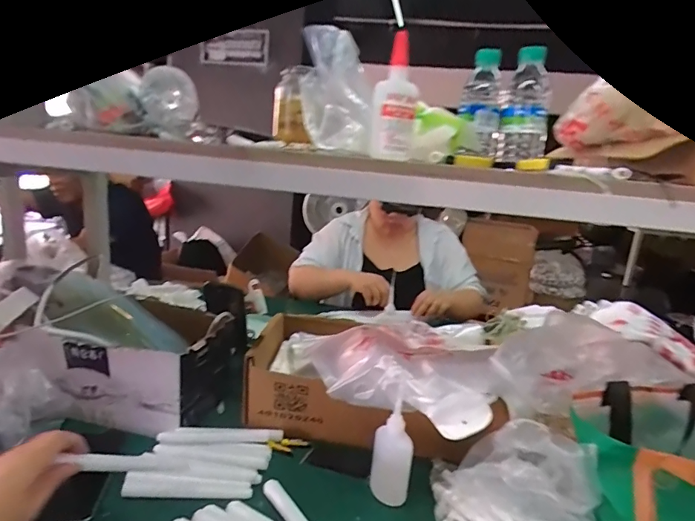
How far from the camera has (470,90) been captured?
60.6 centimetres

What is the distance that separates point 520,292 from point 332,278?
1726 millimetres

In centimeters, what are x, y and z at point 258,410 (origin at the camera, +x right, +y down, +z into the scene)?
(-13.8, 23.2, 68.3)

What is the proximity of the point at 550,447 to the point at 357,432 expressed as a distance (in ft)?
0.943

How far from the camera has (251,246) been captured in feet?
7.795

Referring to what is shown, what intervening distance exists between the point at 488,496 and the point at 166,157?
551 mm

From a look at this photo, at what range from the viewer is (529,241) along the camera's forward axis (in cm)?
239.4

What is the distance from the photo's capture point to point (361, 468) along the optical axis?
24.74 inches

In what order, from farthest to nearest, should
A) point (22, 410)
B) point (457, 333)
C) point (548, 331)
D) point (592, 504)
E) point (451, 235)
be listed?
1. point (451, 235)
2. point (457, 333)
3. point (22, 410)
4. point (548, 331)
5. point (592, 504)

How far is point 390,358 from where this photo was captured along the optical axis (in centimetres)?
59.0

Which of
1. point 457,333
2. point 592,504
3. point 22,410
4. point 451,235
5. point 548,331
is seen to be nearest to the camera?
point 592,504

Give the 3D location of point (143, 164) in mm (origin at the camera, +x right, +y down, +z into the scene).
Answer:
(-253, -120, 551)

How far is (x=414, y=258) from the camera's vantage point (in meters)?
1.354

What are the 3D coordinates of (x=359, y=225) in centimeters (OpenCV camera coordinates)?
(3.7, -10.4, 133.0)

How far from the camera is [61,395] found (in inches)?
26.68

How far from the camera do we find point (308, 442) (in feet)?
2.213

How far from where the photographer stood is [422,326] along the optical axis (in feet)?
2.650

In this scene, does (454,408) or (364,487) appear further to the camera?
(364,487)

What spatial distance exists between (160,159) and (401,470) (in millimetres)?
487

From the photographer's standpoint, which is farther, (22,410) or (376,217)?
(376,217)

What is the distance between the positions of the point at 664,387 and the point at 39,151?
79.2cm

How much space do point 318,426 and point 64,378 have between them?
394mm
